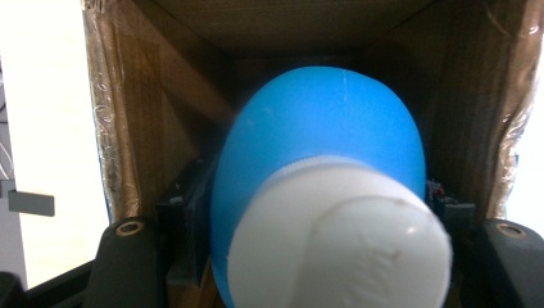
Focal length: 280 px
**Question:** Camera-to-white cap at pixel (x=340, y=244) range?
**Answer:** Somewhere near 5.1 centimetres.

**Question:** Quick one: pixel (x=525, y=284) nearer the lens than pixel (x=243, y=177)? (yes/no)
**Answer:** Yes.

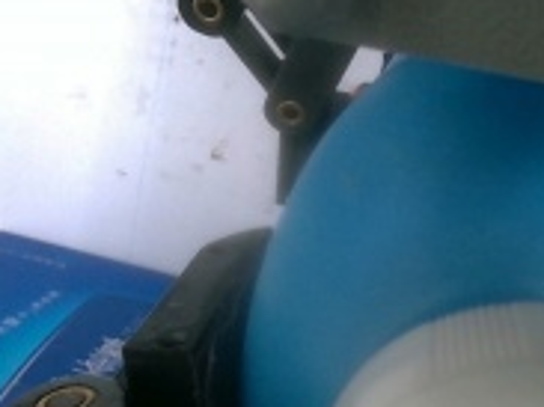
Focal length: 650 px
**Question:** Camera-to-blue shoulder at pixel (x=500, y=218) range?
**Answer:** Somewhere near 6.4 centimetres.

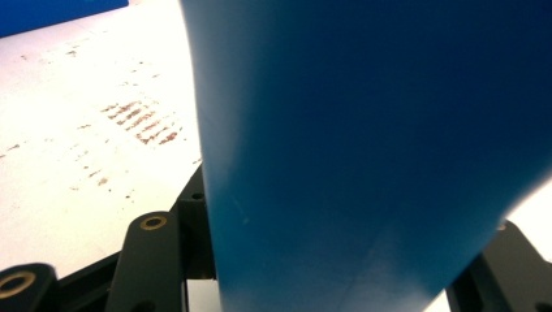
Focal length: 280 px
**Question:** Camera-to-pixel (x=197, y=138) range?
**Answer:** Somewhere near 22.0 centimetres.

